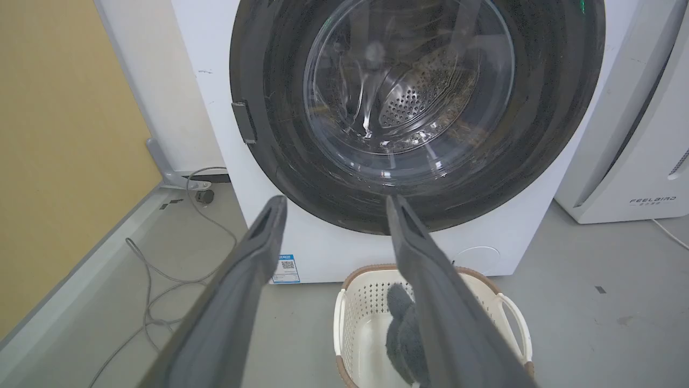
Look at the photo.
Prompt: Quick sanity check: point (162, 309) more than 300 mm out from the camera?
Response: Yes.

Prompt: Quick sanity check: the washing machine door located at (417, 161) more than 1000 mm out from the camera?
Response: No.

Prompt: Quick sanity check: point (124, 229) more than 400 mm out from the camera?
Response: Yes.

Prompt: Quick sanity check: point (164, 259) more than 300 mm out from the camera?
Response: Yes.

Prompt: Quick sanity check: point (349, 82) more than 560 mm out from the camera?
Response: No.

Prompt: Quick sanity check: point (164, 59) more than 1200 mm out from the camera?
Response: No.

